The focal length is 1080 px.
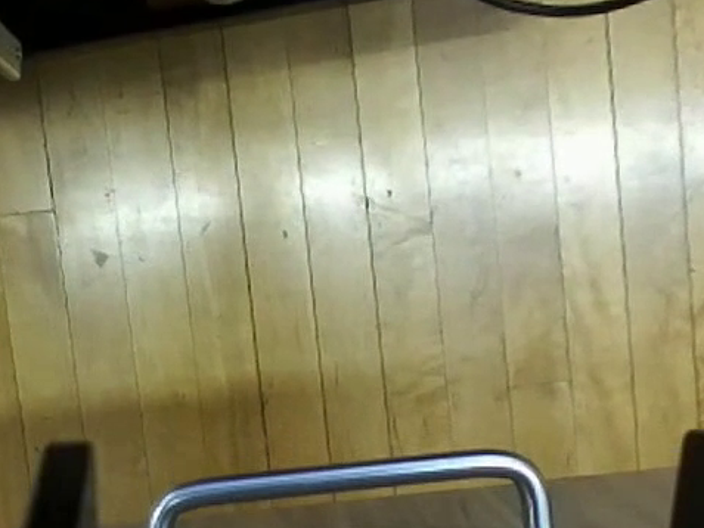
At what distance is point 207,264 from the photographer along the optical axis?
1033 mm

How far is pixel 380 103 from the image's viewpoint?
1.046 meters

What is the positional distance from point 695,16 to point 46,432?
0.718 metres

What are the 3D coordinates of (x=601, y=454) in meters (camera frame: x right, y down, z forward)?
(0.237, 0.187, 1.085)

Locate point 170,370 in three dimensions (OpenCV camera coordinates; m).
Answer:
(-0.176, 0.103, 1.032)

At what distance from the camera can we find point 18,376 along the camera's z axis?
101.3 cm

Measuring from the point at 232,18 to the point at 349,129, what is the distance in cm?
15.3

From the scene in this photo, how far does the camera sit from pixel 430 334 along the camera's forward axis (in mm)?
1061

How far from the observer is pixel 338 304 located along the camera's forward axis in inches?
41.31

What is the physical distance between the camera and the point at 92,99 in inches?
39.95

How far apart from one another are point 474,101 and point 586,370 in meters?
0.278

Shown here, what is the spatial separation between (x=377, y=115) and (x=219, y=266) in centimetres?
20.3

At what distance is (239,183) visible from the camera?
103.4 cm

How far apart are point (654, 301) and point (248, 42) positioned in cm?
45.4

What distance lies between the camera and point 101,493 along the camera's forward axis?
102.8 cm

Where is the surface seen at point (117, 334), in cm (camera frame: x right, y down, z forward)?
(-22.7, 6.7, 102.4)

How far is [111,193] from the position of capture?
3.345 feet

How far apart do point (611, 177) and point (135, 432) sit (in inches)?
20.09
